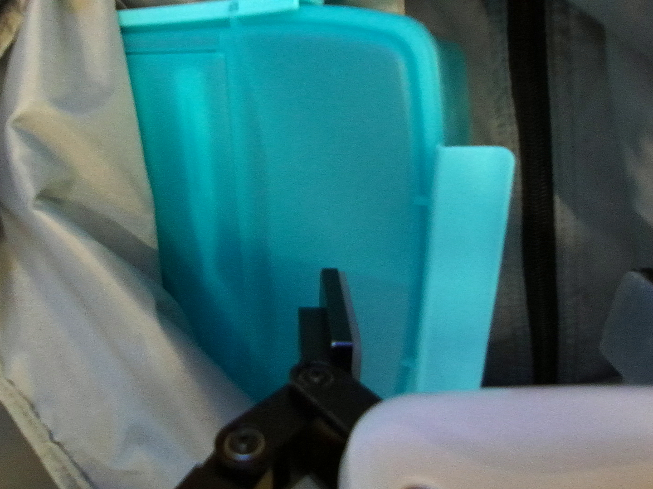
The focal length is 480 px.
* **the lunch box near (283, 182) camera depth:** 195 mm
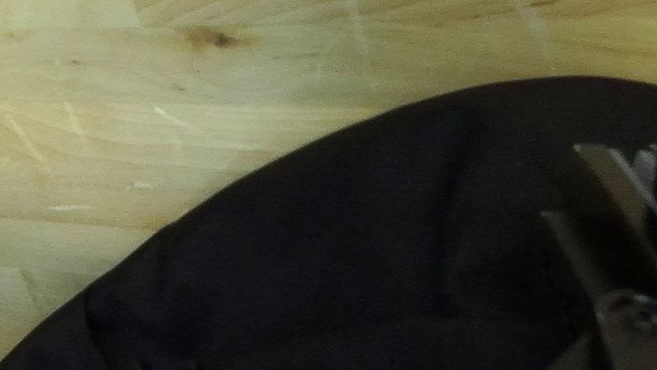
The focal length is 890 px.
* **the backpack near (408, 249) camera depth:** 237 mm
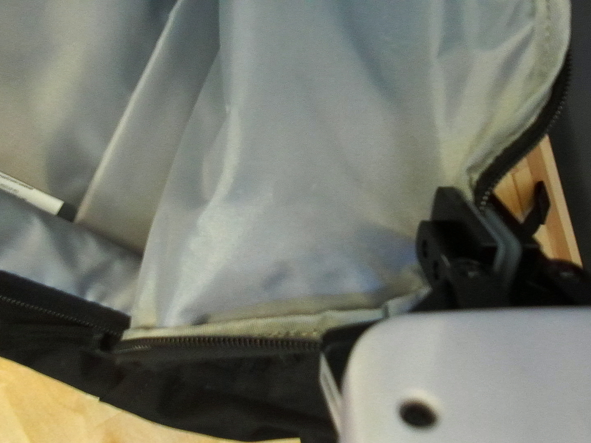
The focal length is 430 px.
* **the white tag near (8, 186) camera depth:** 219 mm
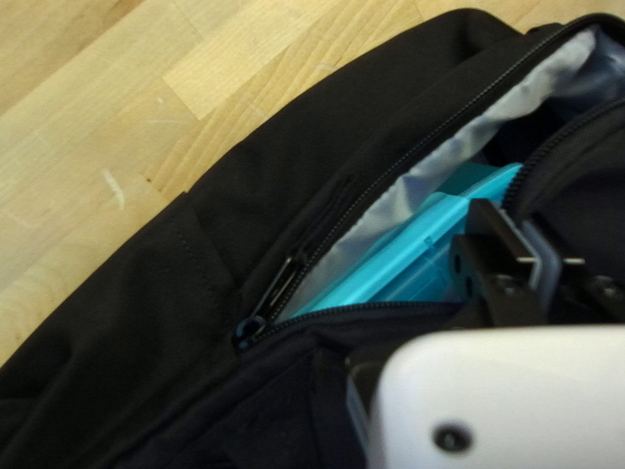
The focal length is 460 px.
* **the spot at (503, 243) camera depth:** 126 mm
